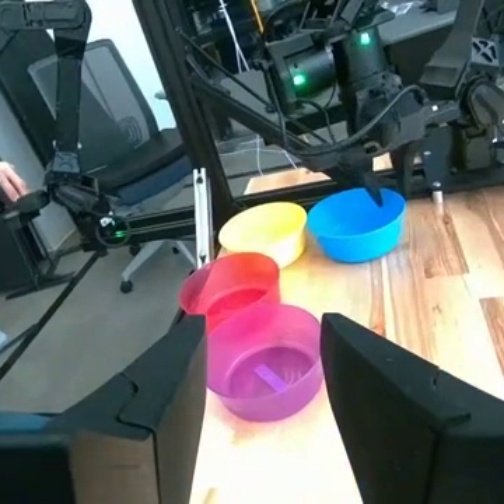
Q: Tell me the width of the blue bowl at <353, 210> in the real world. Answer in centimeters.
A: Around 11.4 centimetres, I'd say.
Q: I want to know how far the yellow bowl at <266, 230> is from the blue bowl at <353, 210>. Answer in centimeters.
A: Close to 12.0 centimetres.
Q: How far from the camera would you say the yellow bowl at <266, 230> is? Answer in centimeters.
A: The depth is 63.8 centimetres.
